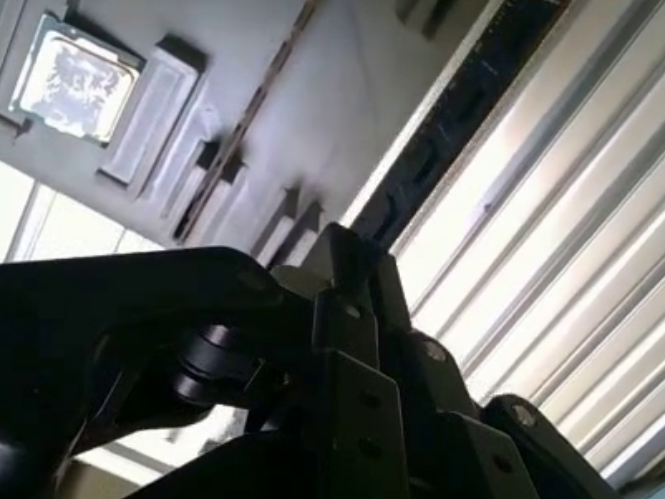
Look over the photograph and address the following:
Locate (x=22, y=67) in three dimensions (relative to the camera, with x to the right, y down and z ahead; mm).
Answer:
(-106, -62, 227)

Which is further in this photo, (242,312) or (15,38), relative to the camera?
(15,38)

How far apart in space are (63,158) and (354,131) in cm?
11.0

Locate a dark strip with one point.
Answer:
(480, 93)

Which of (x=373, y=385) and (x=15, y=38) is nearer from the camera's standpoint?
(x=373, y=385)

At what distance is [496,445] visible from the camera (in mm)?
92

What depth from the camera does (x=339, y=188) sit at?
9.93 inches

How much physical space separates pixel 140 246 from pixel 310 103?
9.6 cm

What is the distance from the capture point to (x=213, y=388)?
0.105 meters

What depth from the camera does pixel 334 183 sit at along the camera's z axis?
0.252 metres

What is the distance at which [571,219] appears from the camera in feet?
0.883

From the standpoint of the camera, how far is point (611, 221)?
26.9 cm

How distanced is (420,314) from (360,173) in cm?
7.5

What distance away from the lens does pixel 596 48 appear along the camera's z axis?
0.241 meters

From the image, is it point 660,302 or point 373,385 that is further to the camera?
point 660,302

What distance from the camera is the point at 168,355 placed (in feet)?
0.335

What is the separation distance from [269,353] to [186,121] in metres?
0.155

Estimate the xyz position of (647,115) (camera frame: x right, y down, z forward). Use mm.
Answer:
(119, -51, 250)
